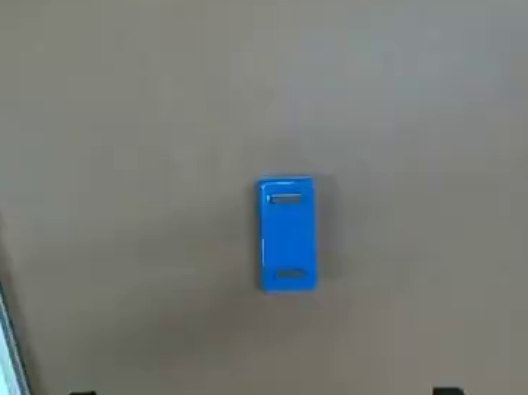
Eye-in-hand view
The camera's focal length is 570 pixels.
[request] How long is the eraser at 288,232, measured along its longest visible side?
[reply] Approximately 11.2 cm.
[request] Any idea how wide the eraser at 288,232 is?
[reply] It's about 5.5 cm across.
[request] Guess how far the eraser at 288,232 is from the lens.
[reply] Roughly 53.8 cm.
